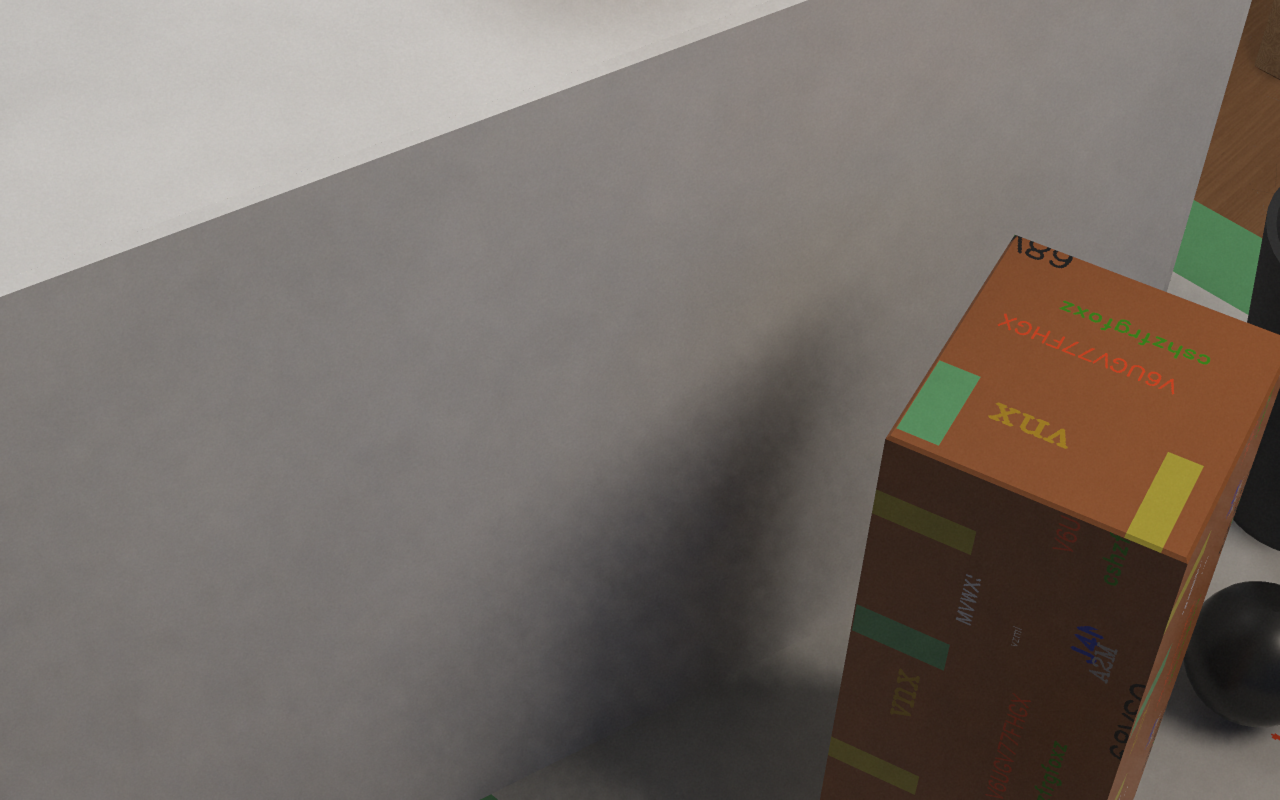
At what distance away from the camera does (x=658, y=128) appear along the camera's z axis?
52.6 centimetres

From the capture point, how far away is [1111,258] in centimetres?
67.3

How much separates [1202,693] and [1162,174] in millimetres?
153

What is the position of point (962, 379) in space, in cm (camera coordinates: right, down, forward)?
(7.3, -0.5, 53.4)

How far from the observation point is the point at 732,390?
2.002 ft

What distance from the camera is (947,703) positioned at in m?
0.572

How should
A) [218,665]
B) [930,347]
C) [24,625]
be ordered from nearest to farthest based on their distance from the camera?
[24,625]
[218,665]
[930,347]

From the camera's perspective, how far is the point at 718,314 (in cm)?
58.5

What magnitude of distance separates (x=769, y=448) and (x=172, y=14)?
0.209 metres

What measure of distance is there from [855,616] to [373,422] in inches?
4.92

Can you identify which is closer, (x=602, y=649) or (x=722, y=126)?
(x=722, y=126)

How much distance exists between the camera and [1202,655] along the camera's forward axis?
27.04 inches

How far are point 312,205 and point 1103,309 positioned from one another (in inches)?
7.43

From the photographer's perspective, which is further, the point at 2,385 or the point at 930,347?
the point at 930,347

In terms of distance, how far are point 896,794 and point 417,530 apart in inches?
5.59

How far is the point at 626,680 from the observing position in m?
0.678

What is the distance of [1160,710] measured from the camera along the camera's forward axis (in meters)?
0.632

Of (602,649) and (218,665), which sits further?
(602,649)

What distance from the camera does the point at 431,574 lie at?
1.935ft

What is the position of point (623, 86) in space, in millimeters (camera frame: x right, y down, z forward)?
(-4, -67, 510)

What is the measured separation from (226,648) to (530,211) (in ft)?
0.433

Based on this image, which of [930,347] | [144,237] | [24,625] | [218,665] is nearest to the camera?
[144,237]

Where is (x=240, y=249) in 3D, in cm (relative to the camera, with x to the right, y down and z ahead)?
(-8.1, -3.0, 47.8)
